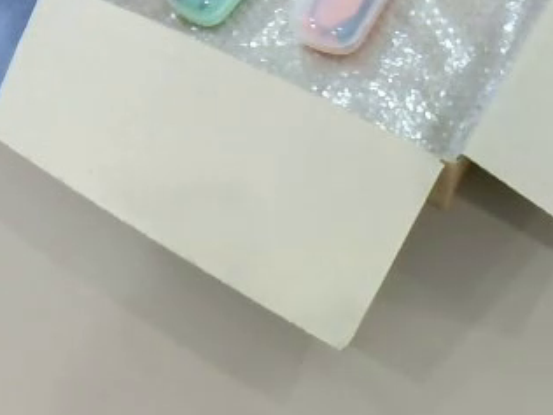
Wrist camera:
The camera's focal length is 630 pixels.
Operator: How far is point (90,389) from me, looking through this camera?
Robot: Its depth is about 47.0 centimetres.
Operator: How far is point (378,83) from me, looking through this camera?
Robot: Its depth is about 47.8 centimetres.
Operator: How far is point (32,202) from me, looking through this camera?
Robot: Its depth is about 52.4 centimetres.
Operator: How far is point (121,151) from me, looking through this camera?
Robot: Its depth is about 42.7 centimetres.
Operator: How far is point (98,277) from me, looking through this camera?
Robot: Its depth is about 49.2 centimetres.
